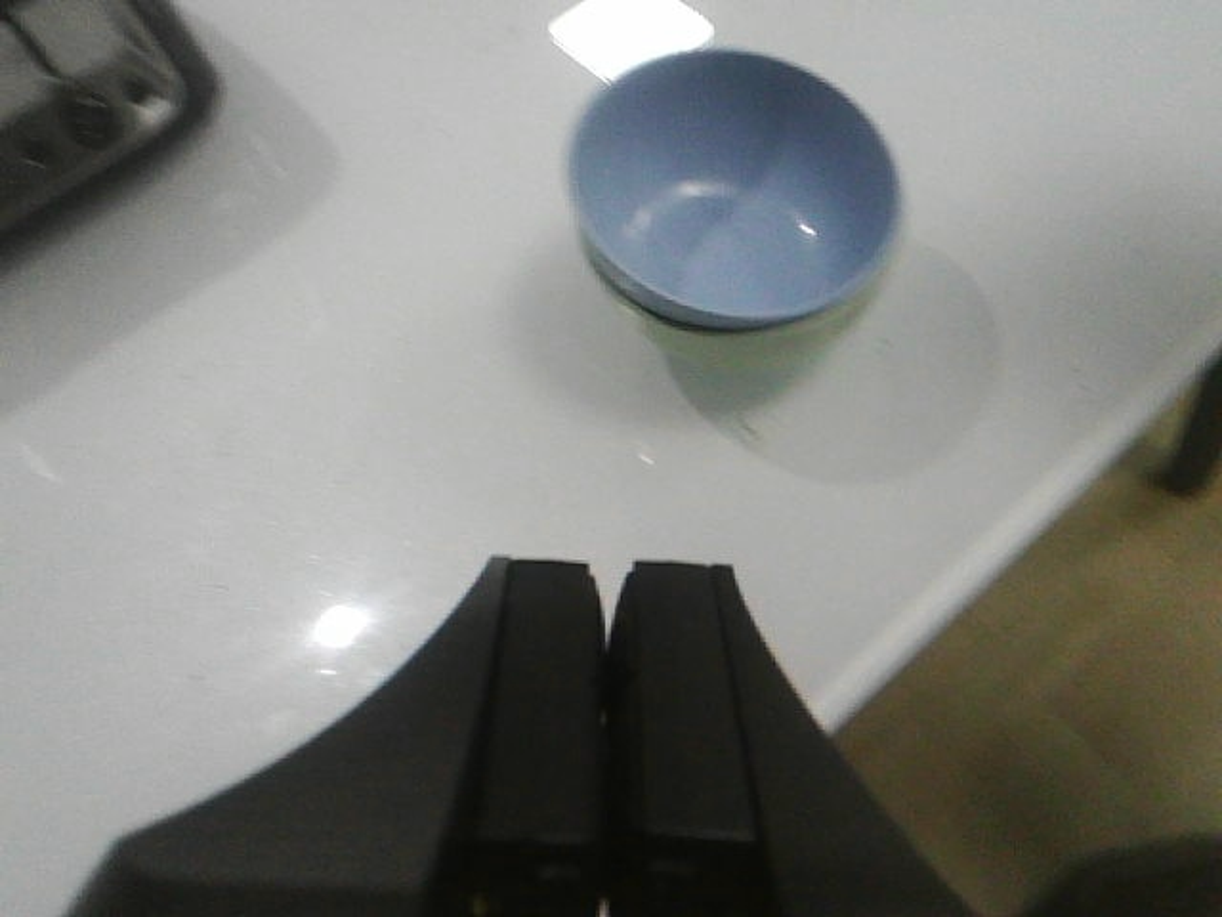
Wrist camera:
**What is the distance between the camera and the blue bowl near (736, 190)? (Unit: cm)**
43.4 centimetres

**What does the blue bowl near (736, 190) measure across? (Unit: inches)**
5.1 inches

